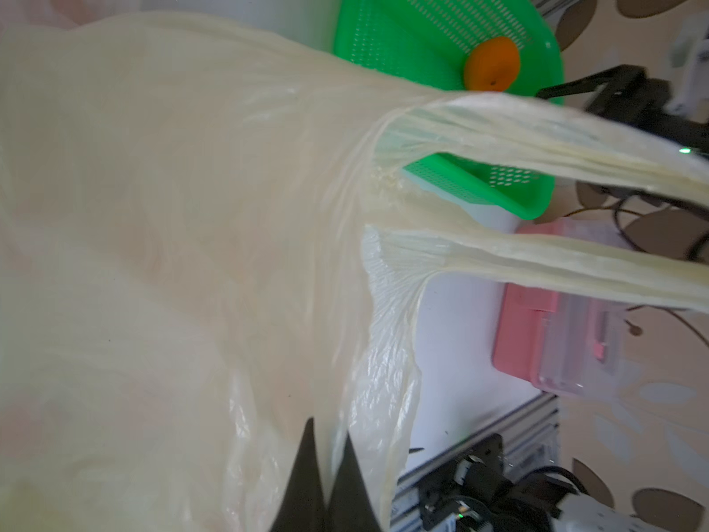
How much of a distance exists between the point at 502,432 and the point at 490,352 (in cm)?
14.5

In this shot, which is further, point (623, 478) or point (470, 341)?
point (623, 478)

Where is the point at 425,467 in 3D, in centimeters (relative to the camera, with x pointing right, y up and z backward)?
(10.2, -27.9, -45.2)

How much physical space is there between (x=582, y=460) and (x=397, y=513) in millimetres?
466

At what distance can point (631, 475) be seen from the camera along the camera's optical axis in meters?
0.59

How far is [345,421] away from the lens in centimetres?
9.0

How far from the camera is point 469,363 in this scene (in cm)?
51.2

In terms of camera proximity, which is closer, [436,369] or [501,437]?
[436,369]

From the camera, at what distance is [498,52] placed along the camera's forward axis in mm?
448

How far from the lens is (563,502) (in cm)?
38.0

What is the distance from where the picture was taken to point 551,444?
2.179ft

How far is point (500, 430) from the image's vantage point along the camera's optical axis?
1.845 ft

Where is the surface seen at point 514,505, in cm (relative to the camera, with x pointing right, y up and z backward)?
(20.6, -29.3, -40.9)

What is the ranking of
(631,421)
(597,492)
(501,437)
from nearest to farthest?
(501,437)
(631,421)
(597,492)

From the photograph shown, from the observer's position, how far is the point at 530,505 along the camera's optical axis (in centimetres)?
39.3

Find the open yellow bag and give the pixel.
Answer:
(178, 231)

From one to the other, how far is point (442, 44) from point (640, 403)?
0.67 meters

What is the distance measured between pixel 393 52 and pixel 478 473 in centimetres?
58.6
